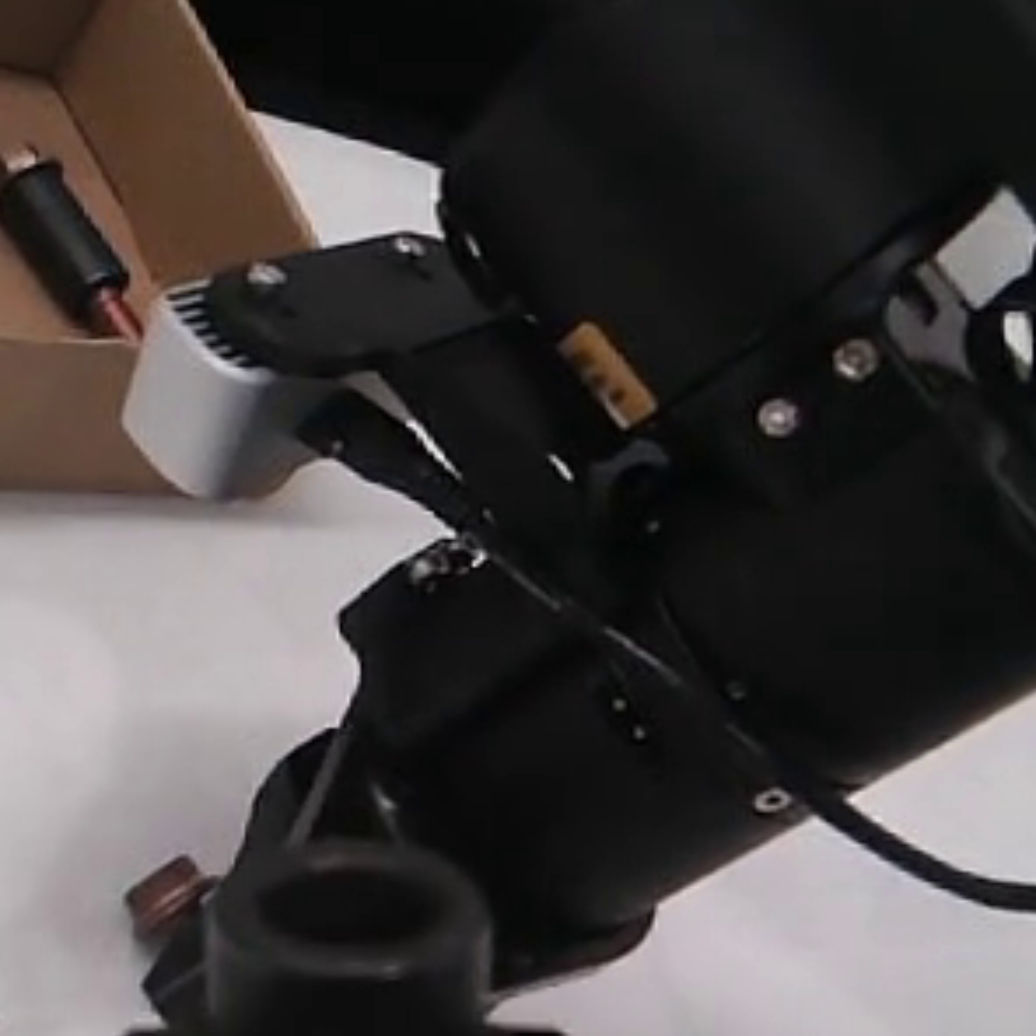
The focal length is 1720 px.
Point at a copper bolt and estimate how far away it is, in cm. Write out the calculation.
Position in the image: (162, 901)
Edge pixels: (134, 926), (199, 867)
Span in the image = √((199 - 134)² + (926 - 867)²) = 88 px
True span ≈ 1.7 cm
Depth = focal length × true span / span in the image = 1720 × 1.7 / 88 = 33.2 cm
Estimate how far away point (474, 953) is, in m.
0.10
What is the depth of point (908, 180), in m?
0.21
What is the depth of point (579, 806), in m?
0.24
